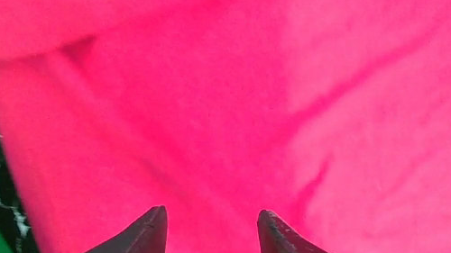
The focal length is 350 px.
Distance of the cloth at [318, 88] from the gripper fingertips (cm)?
14.3
